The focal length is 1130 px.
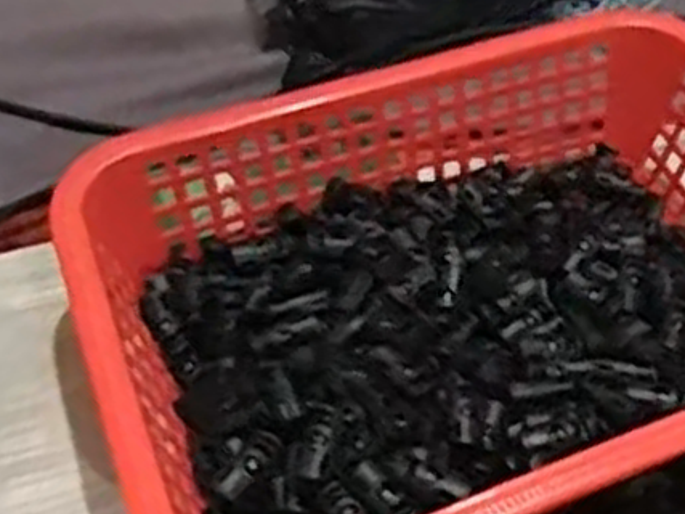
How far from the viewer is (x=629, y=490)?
1.346 ft

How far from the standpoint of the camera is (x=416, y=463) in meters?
0.387

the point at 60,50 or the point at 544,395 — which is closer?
the point at 544,395

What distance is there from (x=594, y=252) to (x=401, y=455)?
0.492 ft

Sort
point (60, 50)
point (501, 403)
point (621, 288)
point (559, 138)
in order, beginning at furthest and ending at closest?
point (60, 50)
point (559, 138)
point (621, 288)
point (501, 403)

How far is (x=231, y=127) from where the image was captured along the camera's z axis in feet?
1.597

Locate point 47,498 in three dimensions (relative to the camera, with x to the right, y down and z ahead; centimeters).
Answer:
(-11.5, 9.6, 45.8)

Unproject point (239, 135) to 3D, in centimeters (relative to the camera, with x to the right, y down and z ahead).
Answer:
(-4.3, -5.1, 48.9)

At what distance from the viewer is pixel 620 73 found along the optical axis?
1.719 feet

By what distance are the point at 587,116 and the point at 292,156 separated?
149mm

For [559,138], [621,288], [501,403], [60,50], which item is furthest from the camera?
[60,50]

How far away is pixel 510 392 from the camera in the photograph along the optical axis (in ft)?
1.399

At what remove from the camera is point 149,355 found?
1.484ft

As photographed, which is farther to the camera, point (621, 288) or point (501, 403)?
point (621, 288)

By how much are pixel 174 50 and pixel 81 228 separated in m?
0.199

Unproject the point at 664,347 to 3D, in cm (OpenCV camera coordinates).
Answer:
(13.4, 3.7, 45.7)

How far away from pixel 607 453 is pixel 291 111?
0.680 feet

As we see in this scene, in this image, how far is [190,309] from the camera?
475 millimetres

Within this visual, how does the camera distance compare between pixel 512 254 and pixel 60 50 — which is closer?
pixel 512 254

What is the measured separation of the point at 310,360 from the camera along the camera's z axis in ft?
1.392

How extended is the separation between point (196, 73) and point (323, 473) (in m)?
0.289

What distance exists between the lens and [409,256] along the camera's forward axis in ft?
1.531

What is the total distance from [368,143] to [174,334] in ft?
0.397
